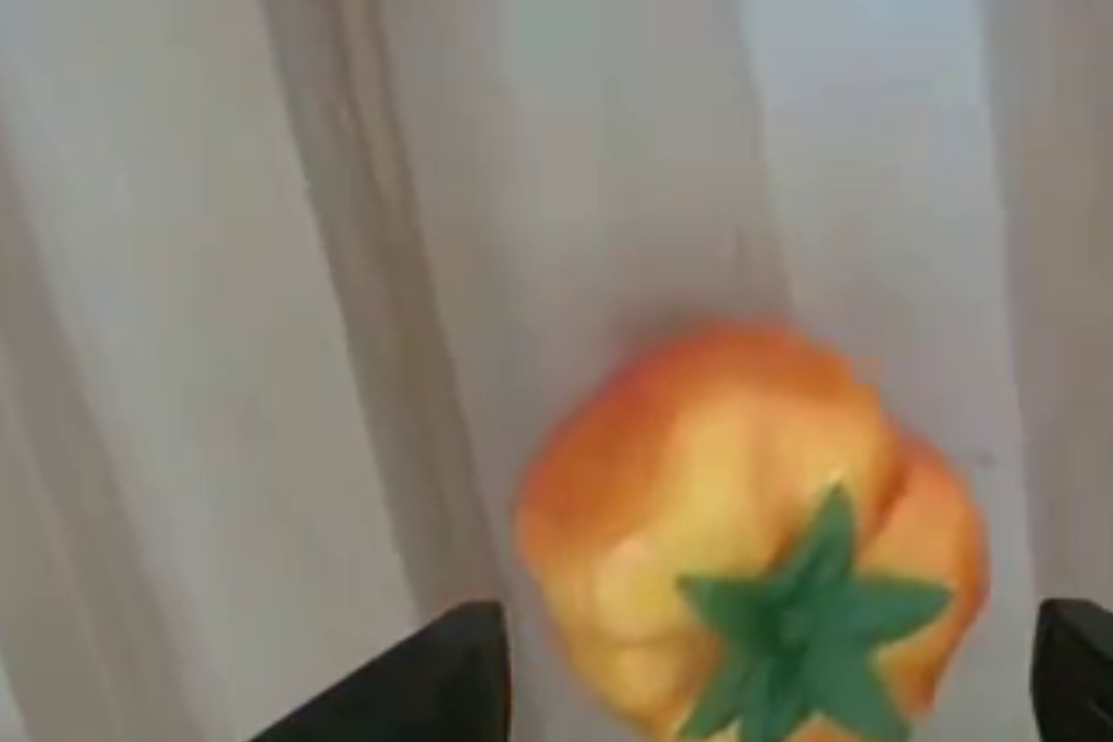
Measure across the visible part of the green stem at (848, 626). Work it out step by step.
Real size ≈ 3.7 cm
Edges: (708, 626), (929, 626)
Size in the image = 929 − 708 = 221 px
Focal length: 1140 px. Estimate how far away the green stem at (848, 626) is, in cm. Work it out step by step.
Distance = focal length × real size / size in the image = 1140 × 3.7 / 221 = 19.1 cm
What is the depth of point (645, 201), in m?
0.22
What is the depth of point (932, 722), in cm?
25.6
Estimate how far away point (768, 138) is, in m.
0.22
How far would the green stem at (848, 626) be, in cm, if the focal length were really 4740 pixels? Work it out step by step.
Distance = focal length × real size / size in the image = 4740 × 3.7 / 221 = 79.4 cm
